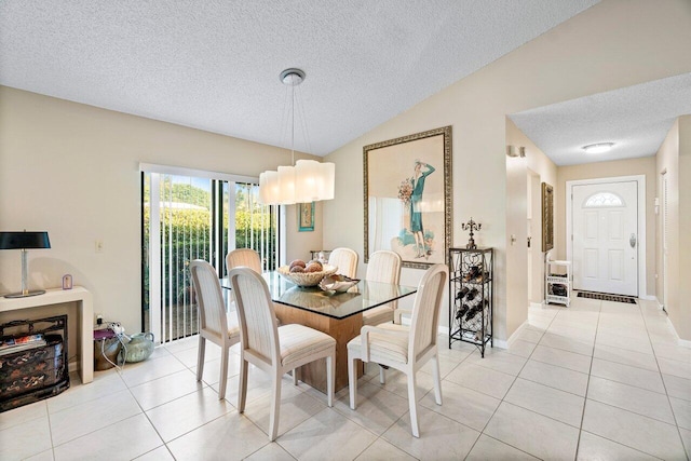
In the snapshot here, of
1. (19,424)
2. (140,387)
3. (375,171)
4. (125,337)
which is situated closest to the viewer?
(19,424)

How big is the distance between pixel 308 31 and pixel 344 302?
211cm

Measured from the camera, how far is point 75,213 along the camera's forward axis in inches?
108

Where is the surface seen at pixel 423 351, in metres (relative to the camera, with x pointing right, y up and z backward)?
(0.52, -0.81, -2.02)

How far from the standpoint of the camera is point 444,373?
268cm

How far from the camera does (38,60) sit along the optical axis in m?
2.25

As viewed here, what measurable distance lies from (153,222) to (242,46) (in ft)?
6.58

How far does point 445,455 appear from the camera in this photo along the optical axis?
1.70m

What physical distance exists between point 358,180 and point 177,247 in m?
2.52

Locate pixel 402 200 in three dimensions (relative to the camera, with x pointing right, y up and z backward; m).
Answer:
(0.74, 0.39, -3.96)

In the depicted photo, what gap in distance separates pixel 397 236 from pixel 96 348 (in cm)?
335

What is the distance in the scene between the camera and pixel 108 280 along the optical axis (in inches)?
116

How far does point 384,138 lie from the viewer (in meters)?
4.14

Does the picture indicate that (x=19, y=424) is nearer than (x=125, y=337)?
Yes

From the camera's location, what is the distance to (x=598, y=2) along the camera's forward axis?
2555 millimetres

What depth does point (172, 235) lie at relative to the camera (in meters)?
3.35

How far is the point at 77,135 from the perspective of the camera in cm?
277

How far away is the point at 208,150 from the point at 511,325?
4021mm

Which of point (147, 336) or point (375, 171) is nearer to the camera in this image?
point (147, 336)

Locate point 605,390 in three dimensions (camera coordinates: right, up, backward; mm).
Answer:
(2010, -1237, -2350)

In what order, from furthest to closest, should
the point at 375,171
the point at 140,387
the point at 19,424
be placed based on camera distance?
the point at 375,171
the point at 140,387
the point at 19,424

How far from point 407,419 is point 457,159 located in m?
2.68

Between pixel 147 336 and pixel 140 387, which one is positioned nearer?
pixel 140 387
